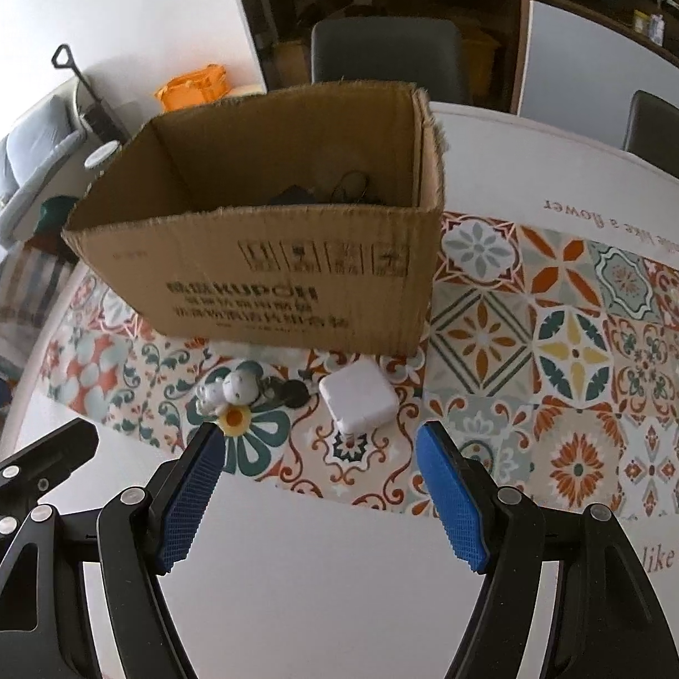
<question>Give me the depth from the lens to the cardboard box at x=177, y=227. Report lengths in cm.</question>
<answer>15.1 cm</answer>
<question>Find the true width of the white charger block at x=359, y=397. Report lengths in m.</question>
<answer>0.043 m</answer>
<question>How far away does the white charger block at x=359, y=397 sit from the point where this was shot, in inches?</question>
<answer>8.6 in</answer>
